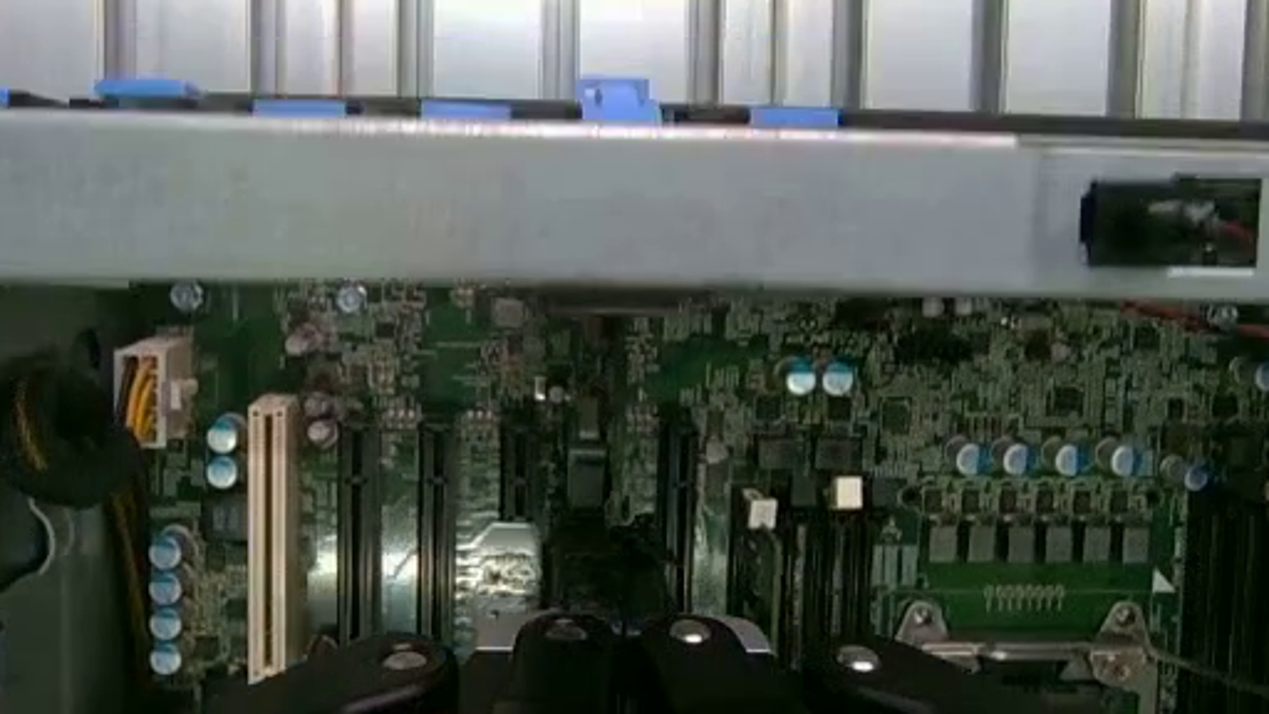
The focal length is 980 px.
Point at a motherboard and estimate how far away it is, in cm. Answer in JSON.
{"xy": [957, 479], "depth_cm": 25.9}
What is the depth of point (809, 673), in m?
0.101
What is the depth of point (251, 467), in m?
0.241
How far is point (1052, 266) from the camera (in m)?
0.103
